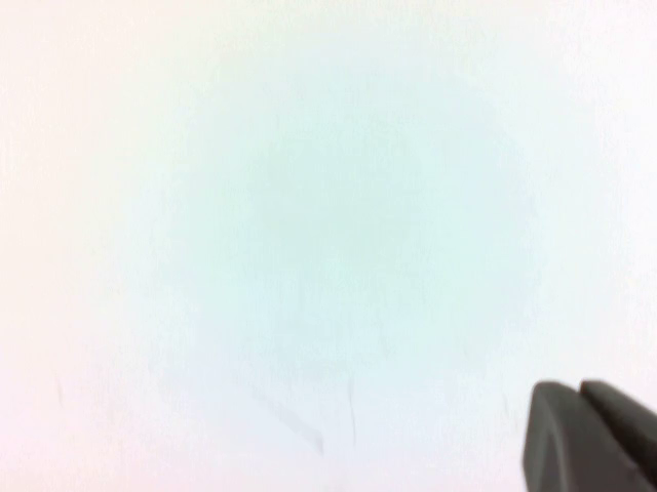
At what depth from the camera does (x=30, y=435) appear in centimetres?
53.6

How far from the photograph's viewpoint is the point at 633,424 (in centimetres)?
9.7

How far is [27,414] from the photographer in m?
0.536

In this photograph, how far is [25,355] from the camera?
0.535 m
